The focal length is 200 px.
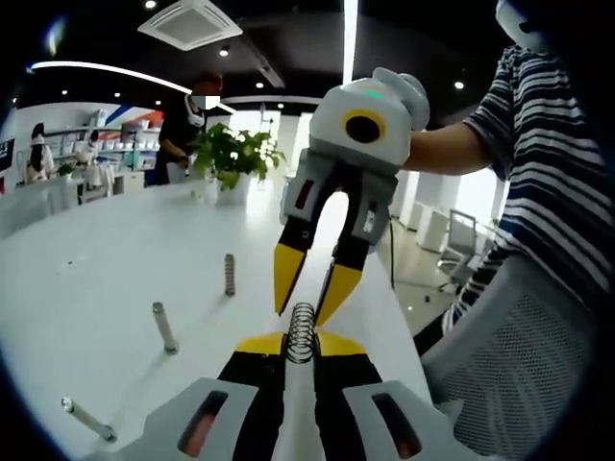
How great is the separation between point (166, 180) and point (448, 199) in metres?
5.376

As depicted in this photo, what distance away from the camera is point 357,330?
0.229m

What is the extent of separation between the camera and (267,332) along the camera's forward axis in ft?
0.682

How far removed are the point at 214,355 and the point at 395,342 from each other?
207 millimetres

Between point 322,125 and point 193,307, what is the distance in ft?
0.787

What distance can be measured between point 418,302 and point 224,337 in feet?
7.060

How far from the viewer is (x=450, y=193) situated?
3949 millimetres

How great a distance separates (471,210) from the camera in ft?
10.774

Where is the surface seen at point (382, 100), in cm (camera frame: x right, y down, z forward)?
(4.8, -8.4, 9.6)

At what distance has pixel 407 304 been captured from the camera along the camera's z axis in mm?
1763

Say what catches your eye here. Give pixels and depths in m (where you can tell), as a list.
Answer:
- potted plant [234,155]: 0.704 m
- square air vent [188,20]
- dark ceiling [422,48]

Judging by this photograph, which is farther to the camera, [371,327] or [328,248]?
[328,248]

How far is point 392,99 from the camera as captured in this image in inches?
3.85

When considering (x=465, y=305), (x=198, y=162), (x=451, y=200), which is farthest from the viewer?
(x=451, y=200)

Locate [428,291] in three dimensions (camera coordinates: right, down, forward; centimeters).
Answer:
(147.0, 62.2, 202.3)

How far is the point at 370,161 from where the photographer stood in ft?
0.465

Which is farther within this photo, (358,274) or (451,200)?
(451,200)

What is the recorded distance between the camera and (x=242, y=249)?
15.75 inches
